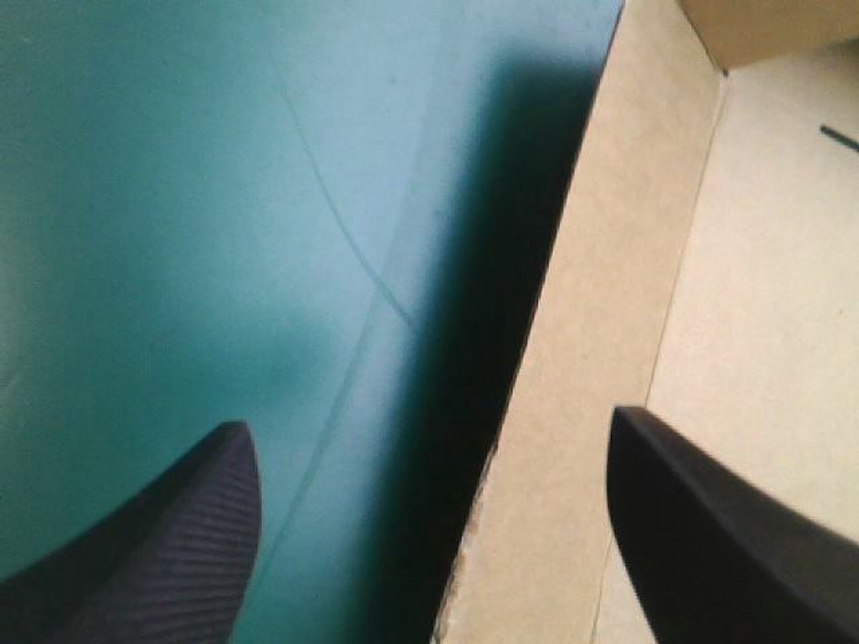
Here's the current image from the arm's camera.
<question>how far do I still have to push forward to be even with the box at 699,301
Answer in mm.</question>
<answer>roughly 186mm</answer>
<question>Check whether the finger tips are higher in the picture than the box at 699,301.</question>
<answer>no</answer>
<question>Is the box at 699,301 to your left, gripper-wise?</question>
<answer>no</answer>
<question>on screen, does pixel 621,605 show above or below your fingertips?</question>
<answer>below</answer>
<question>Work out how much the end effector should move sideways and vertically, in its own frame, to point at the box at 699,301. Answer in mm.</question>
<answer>128mm to the right; 43mm down</answer>
